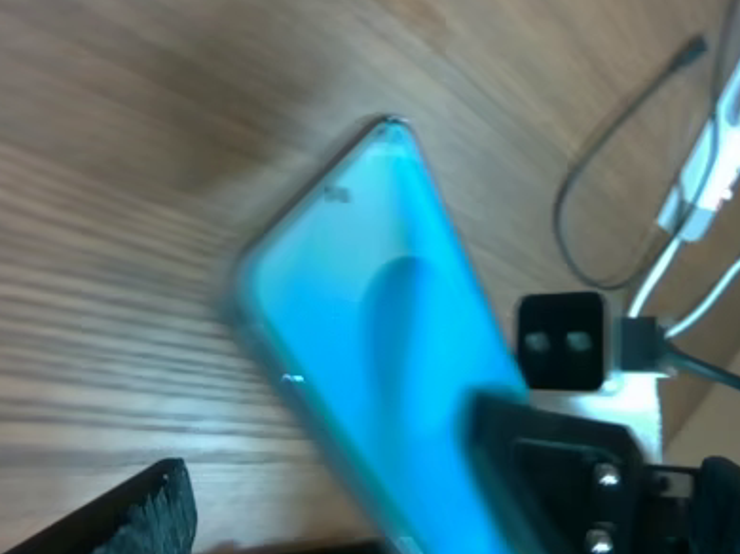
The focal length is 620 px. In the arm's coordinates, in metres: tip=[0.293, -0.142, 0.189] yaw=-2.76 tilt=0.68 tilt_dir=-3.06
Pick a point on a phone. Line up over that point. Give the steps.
Phone: at (363, 317)
Going straight down, the gripper lands at: (109, 98)
Offset right in the image: about 0.017 m
Offset up in the image: about -0.011 m
Image right, in the arm's axes = (cos(yaw), sin(yaw)) = (cos(-2.76), sin(-2.76)) = (-0.928, -0.372)
Image up, in the arm's axes = (-sin(yaw), cos(yaw)) = (0.372, -0.928)
Move = offset right * image right + offset up * image up = 0.017 * (-0.928, -0.372) + (-0.011) * (0.372, -0.928) = (-0.020, 0.004) m
Target = tip + move = (0.293, -0.142) + (-0.020, 0.004) = (0.273, -0.138) m
Length of the move = sqrt((-0.020)^2 + 0.004^2) = 0.02040 m
Lined up before the move (within 0.02 m)? 0.02040 >= 0.02, so no
